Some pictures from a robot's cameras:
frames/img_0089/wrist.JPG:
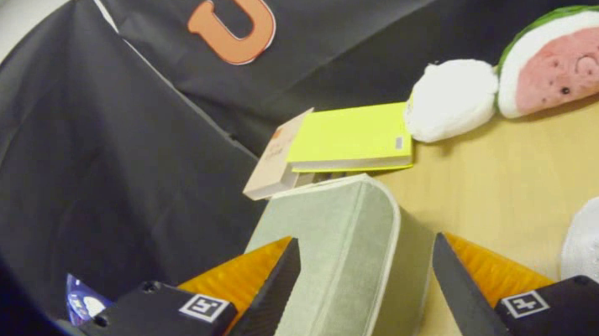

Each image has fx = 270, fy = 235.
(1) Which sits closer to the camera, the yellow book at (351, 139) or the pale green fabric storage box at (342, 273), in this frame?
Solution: the pale green fabric storage box
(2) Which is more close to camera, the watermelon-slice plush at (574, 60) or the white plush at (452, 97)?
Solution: the watermelon-slice plush
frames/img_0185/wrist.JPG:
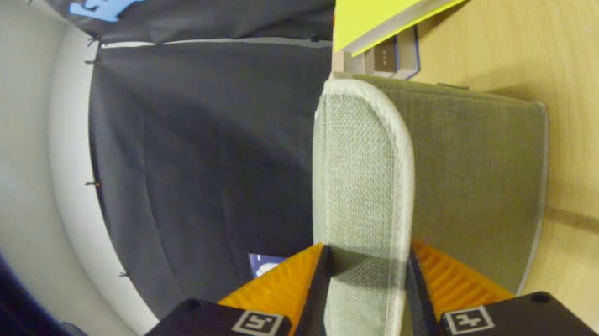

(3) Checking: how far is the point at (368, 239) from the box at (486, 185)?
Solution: ~8.4 centimetres
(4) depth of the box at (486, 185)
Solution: ~13.6 centimetres
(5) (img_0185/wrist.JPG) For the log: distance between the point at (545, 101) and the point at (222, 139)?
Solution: ~99.4 centimetres
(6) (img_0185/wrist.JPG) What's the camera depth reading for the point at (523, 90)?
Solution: ~16.3 centimetres
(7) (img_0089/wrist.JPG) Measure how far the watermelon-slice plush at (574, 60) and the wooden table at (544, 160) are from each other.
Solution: ~16.8 centimetres
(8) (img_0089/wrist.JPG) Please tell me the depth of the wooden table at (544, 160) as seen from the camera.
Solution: ~24.9 centimetres
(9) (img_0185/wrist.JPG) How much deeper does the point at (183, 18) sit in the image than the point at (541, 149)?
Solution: ~65.1 centimetres
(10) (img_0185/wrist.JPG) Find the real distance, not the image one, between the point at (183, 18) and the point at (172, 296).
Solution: ~147.2 centimetres
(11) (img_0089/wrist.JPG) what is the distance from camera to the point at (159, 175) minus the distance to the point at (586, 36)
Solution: ~75.0 centimetres
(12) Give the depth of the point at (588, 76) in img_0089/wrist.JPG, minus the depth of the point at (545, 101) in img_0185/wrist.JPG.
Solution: 3.6 centimetres
